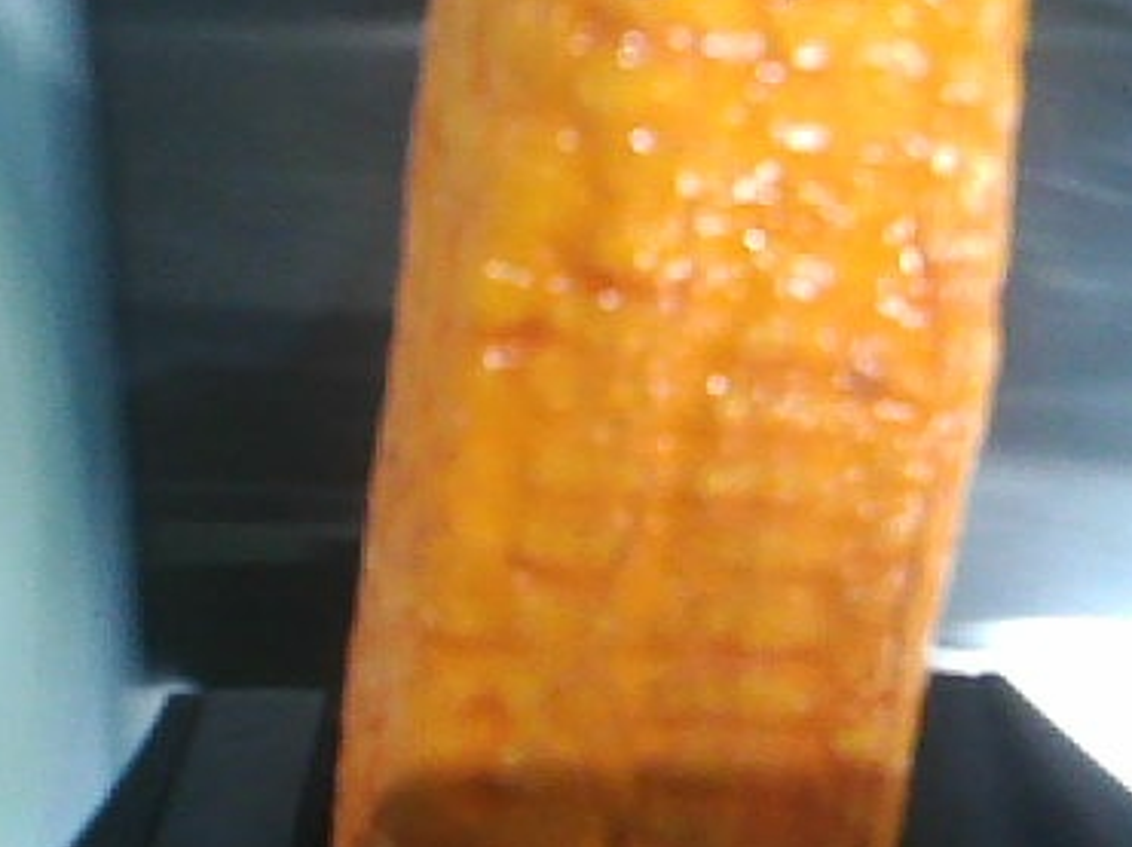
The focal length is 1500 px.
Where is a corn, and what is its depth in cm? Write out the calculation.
Pixel: (705, 233)
Edges: (388, 389), (972, 458)
Span in the image = √((972 − 388)² + (458 − 389)²) = 588 px
True span ≈ 3.0 cm
Distance = focal length × true span / span in the image = 1500 × 3.0 / 588 = 7.7 cm
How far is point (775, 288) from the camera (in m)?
0.073
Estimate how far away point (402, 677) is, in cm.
7.6
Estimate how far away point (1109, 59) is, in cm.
12.9
